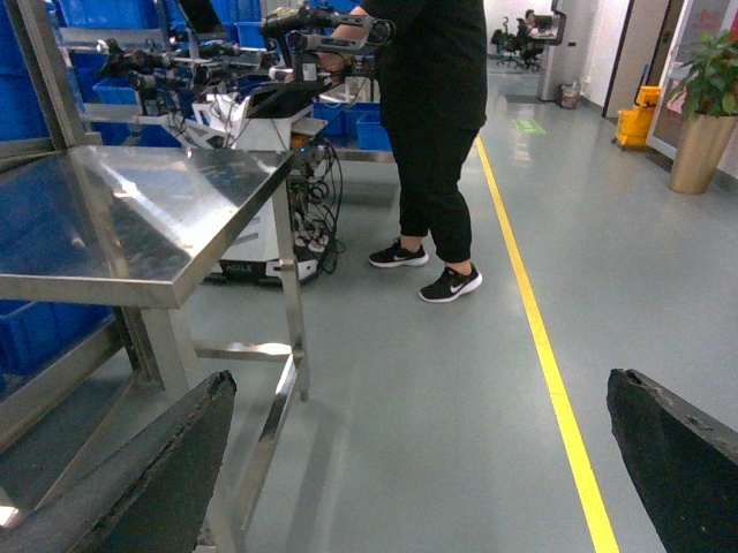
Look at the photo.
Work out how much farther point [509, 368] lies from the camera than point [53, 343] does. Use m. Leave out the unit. 0.39
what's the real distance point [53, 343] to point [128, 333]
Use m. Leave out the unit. 0.21
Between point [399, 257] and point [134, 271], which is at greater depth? point [399, 257]
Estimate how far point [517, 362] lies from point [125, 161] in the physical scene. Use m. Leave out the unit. 1.35
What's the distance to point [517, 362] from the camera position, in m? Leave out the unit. 1.66
